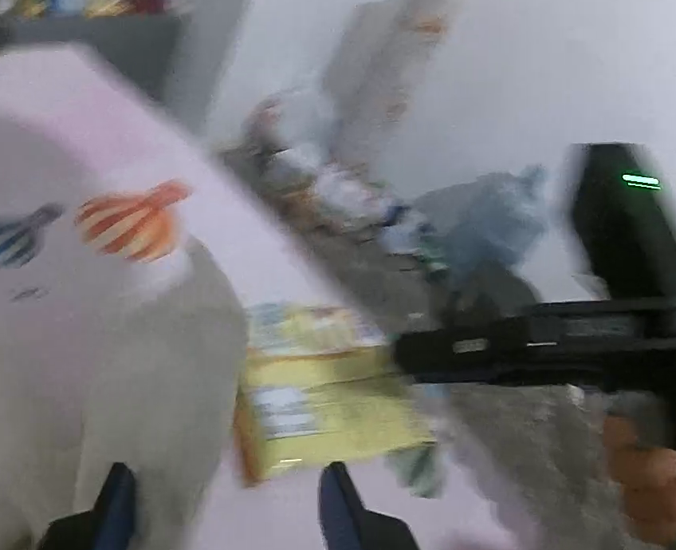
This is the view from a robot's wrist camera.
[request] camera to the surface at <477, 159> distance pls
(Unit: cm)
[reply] 157.1 cm
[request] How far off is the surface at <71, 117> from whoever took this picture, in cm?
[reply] 32.8 cm
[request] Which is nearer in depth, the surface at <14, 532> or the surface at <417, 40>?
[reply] The surface at <14, 532>
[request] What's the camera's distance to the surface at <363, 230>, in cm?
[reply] 143.5 cm
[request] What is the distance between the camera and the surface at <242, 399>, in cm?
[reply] 20.4 cm
